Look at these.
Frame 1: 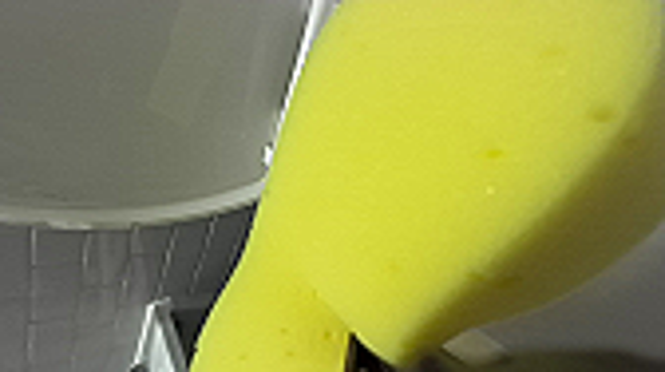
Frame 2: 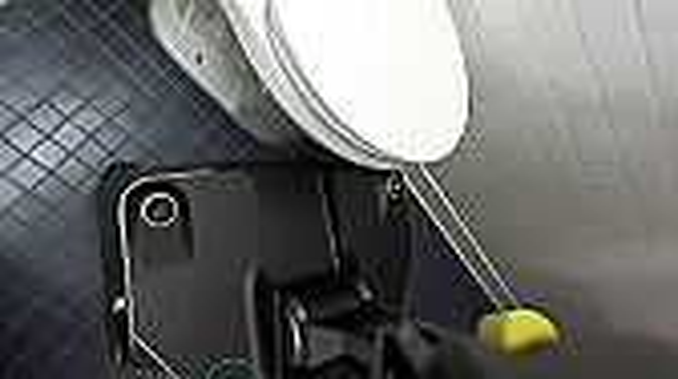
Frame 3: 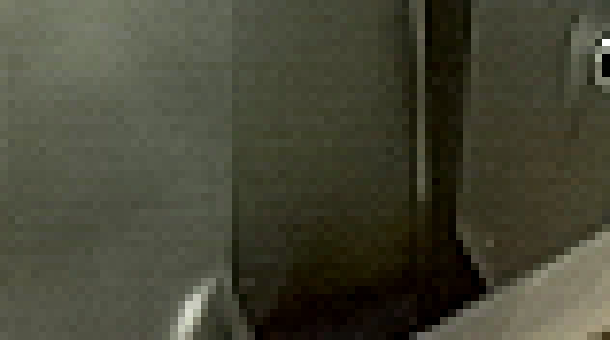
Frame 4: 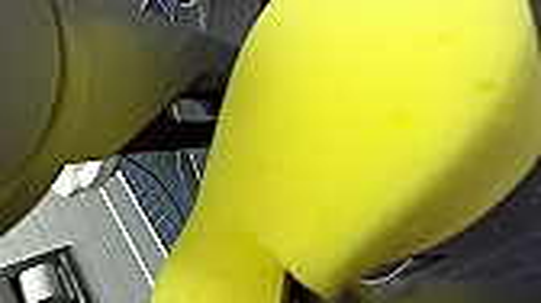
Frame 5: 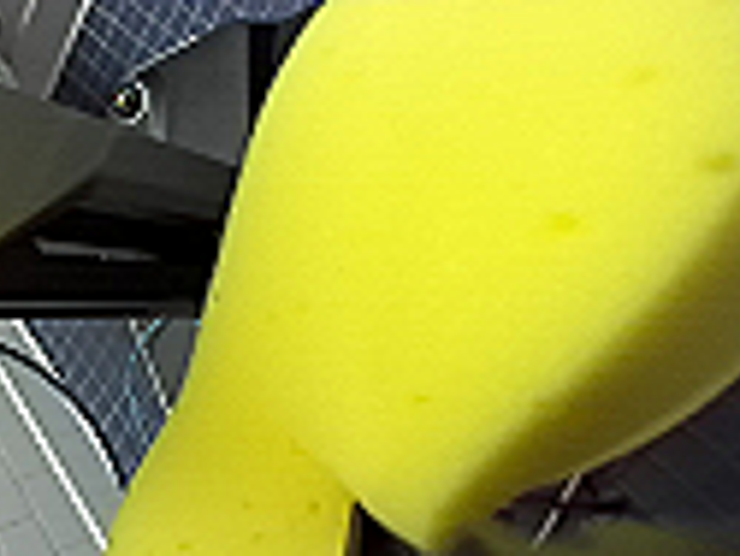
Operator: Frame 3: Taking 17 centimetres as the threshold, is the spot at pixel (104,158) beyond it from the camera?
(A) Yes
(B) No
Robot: A
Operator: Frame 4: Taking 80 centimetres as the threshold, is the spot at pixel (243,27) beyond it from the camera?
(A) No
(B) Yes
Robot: A
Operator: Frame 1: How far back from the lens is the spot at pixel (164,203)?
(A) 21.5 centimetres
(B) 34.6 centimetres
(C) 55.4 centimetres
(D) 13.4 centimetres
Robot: B
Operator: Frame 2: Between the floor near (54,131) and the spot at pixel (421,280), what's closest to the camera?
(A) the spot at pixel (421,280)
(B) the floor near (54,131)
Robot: B
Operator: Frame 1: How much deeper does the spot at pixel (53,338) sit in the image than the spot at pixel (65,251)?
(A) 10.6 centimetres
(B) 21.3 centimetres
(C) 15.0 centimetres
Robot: A
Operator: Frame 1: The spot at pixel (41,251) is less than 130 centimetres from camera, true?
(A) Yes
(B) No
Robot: A
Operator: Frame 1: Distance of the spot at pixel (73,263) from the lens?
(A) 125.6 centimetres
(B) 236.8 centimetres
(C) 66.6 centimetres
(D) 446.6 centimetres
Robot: C
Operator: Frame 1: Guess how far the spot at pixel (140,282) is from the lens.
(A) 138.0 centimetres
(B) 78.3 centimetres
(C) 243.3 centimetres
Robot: B
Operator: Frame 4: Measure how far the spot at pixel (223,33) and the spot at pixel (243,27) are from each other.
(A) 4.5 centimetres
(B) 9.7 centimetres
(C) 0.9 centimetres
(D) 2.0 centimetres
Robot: A
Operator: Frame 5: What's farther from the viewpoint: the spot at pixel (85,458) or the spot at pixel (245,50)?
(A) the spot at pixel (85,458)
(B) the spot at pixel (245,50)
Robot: A
